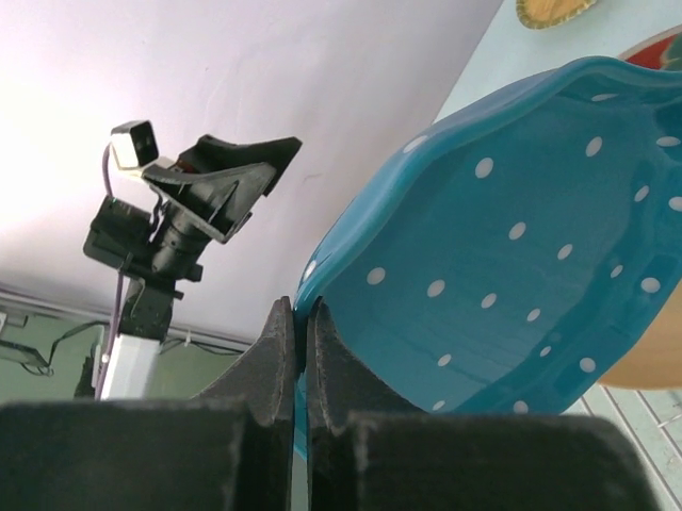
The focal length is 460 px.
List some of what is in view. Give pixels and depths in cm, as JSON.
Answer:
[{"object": "blue dotted plate", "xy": [533, 245], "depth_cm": 19.4}]

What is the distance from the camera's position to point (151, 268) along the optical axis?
1.669 ft

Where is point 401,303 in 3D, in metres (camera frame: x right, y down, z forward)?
(0.022, 0.018, 0.174)

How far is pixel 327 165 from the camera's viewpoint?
0.831m

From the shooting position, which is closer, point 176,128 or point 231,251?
point 176,128

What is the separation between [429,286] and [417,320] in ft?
0.048

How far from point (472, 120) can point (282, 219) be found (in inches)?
29.49

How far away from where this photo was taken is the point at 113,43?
0.644 m

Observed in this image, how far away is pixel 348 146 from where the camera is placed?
819mm

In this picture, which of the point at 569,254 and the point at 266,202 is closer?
the point at 569,254

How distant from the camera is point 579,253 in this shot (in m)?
0.209

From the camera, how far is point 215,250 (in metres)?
0.876

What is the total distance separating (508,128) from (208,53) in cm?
64.1

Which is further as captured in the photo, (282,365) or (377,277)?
(377,277)

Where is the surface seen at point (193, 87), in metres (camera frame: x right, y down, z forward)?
(-0.232, -0.263, 0.704)

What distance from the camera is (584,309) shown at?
22.6cm

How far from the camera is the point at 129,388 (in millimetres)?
562

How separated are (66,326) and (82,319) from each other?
0.119ft
